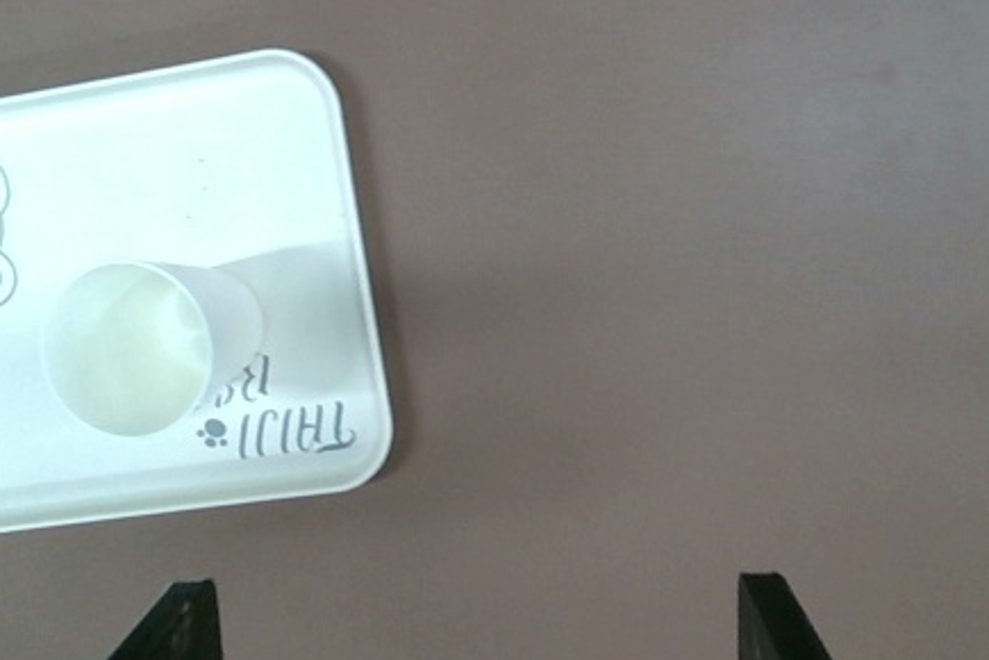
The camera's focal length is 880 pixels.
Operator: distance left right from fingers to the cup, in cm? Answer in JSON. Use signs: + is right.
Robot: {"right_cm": -18.8}
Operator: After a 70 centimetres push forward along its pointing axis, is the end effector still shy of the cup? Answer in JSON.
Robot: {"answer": false}
